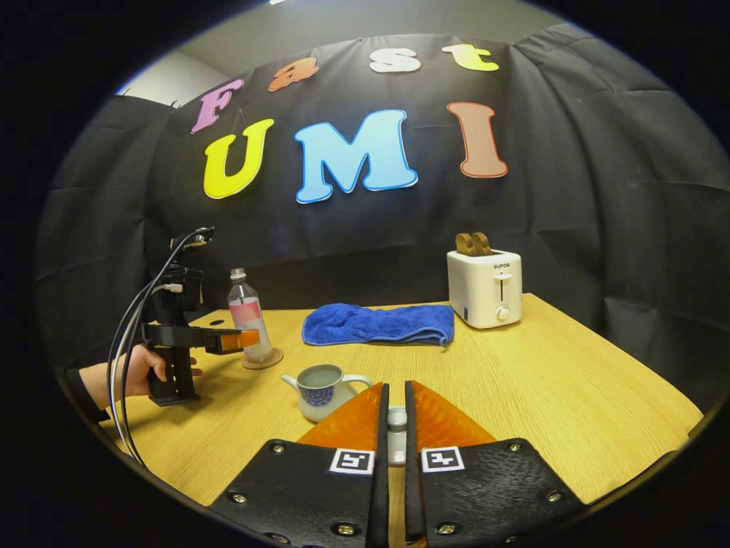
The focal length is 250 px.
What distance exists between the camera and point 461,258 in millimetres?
478

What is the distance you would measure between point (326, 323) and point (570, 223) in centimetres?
75.4

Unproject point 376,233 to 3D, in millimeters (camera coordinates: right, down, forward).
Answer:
(31, -126, 652)

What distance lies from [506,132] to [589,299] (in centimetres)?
66.2

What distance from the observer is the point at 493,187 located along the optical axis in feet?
1.872

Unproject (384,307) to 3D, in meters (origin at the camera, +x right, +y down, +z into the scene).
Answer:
(0.054, 0.107, 0.681)

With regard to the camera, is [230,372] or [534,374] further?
[230,372]

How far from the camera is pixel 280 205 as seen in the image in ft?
2.258

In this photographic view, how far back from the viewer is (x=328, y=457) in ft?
0.197

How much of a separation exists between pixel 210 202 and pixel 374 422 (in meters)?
0.943

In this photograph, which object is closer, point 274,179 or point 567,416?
point 567,416

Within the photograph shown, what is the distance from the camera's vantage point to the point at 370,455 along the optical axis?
62 millimetres

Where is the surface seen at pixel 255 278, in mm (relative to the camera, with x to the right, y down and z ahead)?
(-371, 16, 756)

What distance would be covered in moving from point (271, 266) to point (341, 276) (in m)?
0.238

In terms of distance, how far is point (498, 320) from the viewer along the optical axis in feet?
1.351

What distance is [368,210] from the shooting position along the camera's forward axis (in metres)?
0.644

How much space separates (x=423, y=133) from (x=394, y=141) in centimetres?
9.0

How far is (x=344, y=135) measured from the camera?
619 millimetres

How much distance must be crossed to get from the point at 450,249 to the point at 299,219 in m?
0.445

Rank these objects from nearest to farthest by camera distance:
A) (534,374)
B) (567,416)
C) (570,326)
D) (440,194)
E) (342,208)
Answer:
(567,416)
(534,374)
(570,326)
(440,194)
(342,208)

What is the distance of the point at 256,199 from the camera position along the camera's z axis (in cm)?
69.9

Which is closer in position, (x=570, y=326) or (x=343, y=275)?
(x=570, y=326)

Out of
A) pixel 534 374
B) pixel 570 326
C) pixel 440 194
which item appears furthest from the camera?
pixel 440 194
